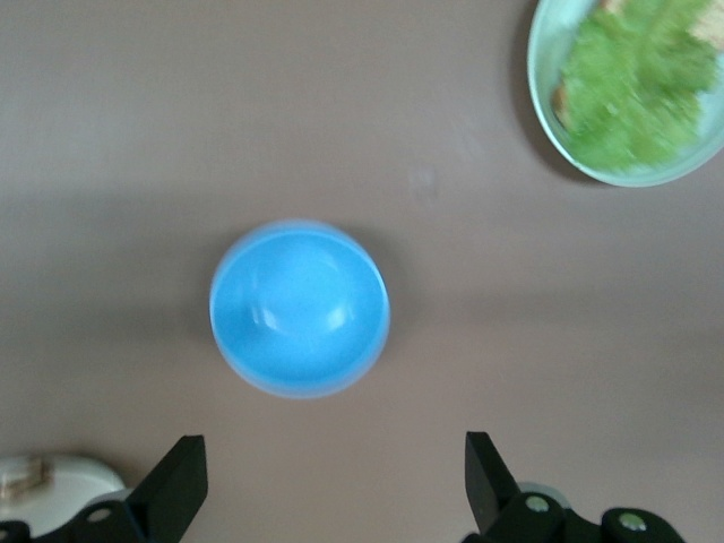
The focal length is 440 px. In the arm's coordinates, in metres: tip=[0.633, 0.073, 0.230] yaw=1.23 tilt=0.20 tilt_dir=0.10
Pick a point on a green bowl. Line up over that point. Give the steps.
Green bowl: pixel (557, 19)
Where the gripper would land: (331, 283)
Error right in the image ≈ 0.182 m
Error up in the image ≈ 0.204 m
Image right, in the arm's axes = (cos(yaw), sin(yaw)) = (cos(1.23), sin(1.23)) = (0.334, 0.942)
Image up, in the arm's axes = (-sin(yaw), cos(yaw)) = (-0.942, 0.334)
Move = error right * image right + error up * image up = 0.182 * (0.334, 0.942) + 0.204 * (-0.942, 0.334) = (-0.131, 0.240) m
New position = tip + move = (0.633, 0.073) + (-0.131, 0.240) = (0.502, 0.313) m
Distance to move = sqrt((-0.131)^2 + 0.240^2) = 0.273 m
Lined up to begin with (within 0.02 m)? 0.273 >= 0.02, so no
